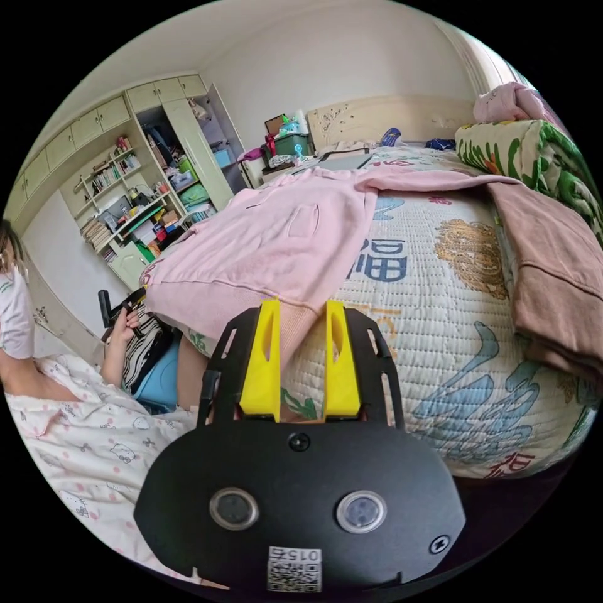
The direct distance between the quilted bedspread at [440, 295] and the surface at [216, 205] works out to 3374 mm.
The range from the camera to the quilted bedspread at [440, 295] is 165 mm.
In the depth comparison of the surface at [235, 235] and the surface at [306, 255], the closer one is the surface at [306, 255].
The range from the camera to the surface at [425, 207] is 292 mm.
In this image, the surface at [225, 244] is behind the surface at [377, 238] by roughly 140 mm.
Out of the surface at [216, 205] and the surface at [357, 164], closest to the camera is the surface at [357, 164].
